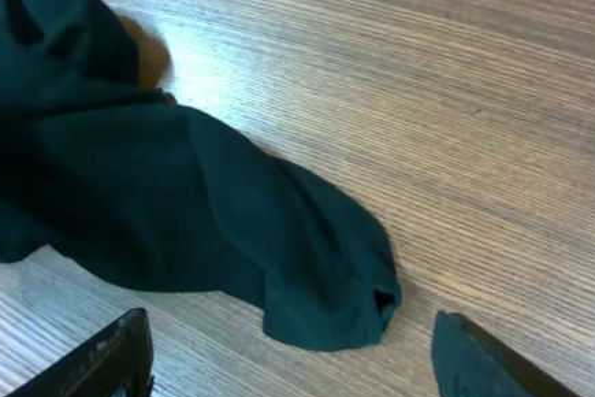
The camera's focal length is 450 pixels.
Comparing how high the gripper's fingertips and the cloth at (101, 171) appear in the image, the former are lower.
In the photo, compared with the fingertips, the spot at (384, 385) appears lower.
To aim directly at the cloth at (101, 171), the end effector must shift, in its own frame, down.
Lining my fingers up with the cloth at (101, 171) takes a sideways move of 0.126 metres left.
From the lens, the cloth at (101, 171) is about 0.276 metres away.
